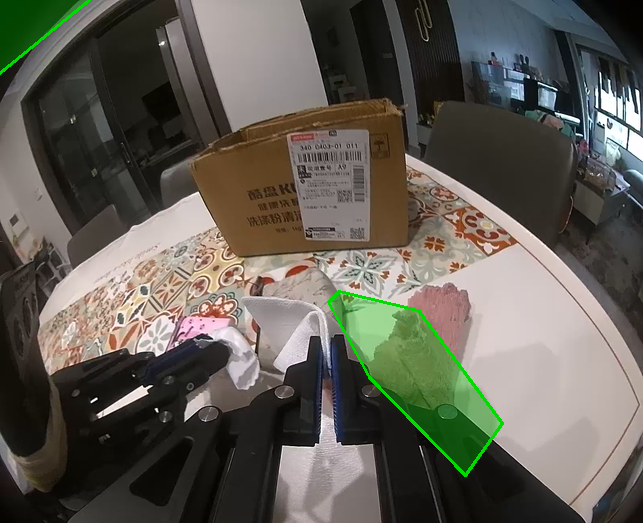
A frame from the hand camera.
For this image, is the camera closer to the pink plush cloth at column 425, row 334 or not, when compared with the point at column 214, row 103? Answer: Yes.
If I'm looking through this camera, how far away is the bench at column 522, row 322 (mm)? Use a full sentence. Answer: Relative to the camera, the bench at column 522, row 322 sits at a depth of 173 mm.
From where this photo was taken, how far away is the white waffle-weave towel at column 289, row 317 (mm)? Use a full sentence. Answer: The white waffle-weave towel at column 289, row 317 has a depth from the camera of 140 mm.
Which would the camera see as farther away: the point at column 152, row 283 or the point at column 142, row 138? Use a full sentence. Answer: Out of the point at column 152, row 283 and the point at column 142, row 138, the one further from the camera is the point at column 142, row 138.
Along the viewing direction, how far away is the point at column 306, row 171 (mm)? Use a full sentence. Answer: The point at column 306, row 171 has a depth from the camera of 223 mm.
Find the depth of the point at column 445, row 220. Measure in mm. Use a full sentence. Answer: In this image, the depth of the point at column 445, row 220 is roughly 296 mm.
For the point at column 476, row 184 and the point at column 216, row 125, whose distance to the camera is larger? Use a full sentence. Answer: Checking the point at column 476, row 184 against the point at column 216, row 125, the farther from the camera turns out to be the point at column 216, row 125.
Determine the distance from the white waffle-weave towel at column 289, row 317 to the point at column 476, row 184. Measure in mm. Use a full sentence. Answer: The white waffle-weave towel at column 289, row 317 and the point at column 476, row 184 sit about 444 mm from each other.
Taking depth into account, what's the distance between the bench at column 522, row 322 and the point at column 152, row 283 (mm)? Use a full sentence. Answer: The distance from the bench at column 522, row 322 to the point at column 152, row 283 is 515 mm.
